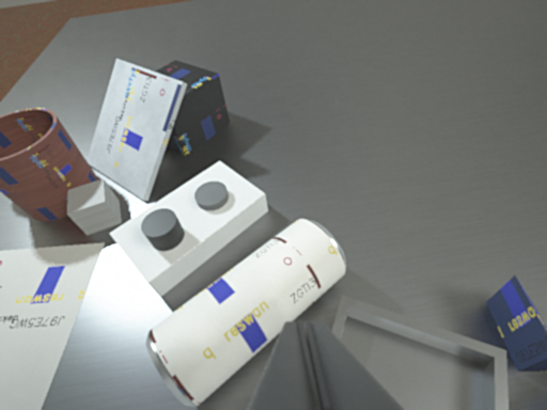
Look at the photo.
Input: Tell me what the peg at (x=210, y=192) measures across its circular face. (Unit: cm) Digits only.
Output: 3.0
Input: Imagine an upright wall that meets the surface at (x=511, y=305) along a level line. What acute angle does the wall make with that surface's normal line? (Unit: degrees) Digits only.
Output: 90
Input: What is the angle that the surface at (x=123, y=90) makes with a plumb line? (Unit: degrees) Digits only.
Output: 47
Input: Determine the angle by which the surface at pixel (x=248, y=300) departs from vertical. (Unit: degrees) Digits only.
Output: 72
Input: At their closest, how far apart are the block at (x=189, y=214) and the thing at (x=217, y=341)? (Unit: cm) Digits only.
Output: 3.8
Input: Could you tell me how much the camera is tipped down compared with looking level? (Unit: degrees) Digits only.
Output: 49
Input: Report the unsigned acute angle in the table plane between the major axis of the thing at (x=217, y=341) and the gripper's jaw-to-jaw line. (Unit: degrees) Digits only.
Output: 39
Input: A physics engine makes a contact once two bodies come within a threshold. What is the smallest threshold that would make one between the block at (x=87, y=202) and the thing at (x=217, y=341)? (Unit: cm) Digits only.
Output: 13.6
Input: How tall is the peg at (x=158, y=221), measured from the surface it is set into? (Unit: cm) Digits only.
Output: 2.1
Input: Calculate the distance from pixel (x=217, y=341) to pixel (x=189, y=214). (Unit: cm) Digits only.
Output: 12.5
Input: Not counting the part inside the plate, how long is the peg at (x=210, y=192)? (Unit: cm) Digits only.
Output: 0.8
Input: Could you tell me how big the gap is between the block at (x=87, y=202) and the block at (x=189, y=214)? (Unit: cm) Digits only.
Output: 2.9
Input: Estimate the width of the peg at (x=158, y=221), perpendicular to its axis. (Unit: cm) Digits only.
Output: 2.8
